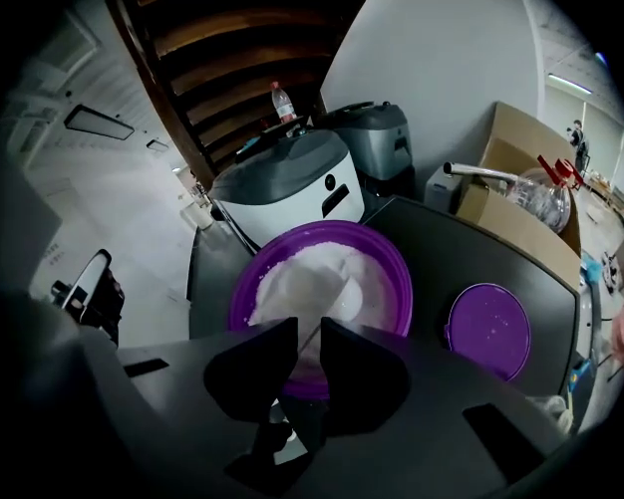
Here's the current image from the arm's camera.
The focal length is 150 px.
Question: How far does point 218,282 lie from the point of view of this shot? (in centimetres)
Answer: 181.5cm

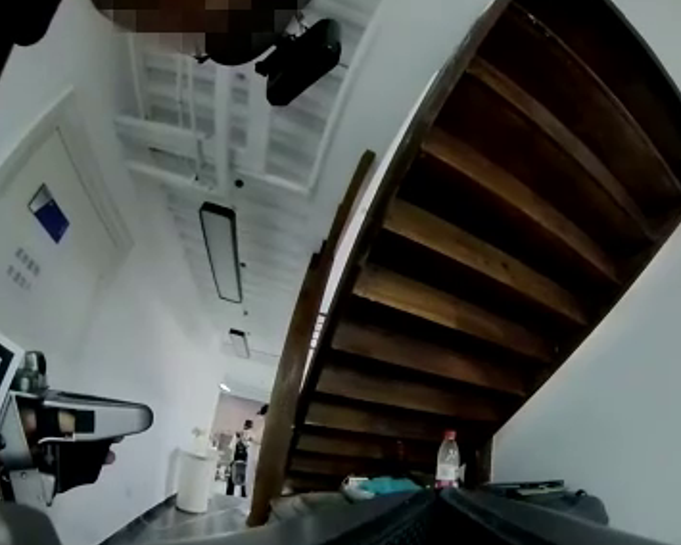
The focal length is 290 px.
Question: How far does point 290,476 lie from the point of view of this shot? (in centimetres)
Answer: 162.4cm

